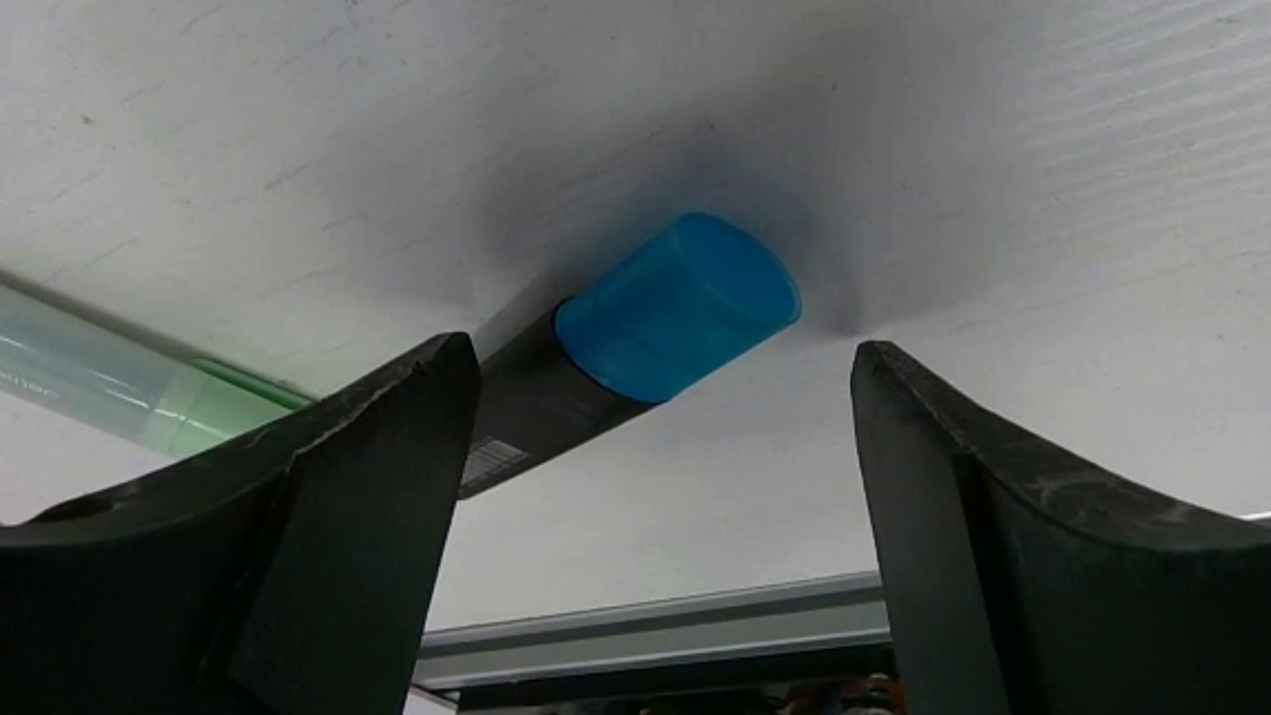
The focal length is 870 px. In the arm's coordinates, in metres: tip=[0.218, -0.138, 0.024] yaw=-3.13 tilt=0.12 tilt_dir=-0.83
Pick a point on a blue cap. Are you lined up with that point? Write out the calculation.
Blue cap: pixel (676, 304)
Where the gripper would land: (660, 358)
Gap right in the picture ≈ 0.003 m
Gap up in the picture ≈ 0.018 m
Picture right, in the arm's axes = (cos(yaw), sin(yaw)) = (cos(-3.13), sin(-3.13)) = (-1.000, -0.012)
Picture up, in the arm's axes = (-sin(yaw), cos(yaw)) = (0.012, -1.000)
Move = gap right * picture right + gap up * picture up = 0.003 * (-1.000, -0.012) + 0.018 * (0.012, -1.000) = (-0.003, -0.018) m
New position = tip + move = (0.218, -0.138) + (-0.003, -0.018) = (0.215, -0.156) m
Distance to move = sqrt((-0.003)^2 + (-0.018)^2) = 0.018 m
Lined up (within 0.02 m)? 0.018 < 0.02, so yes
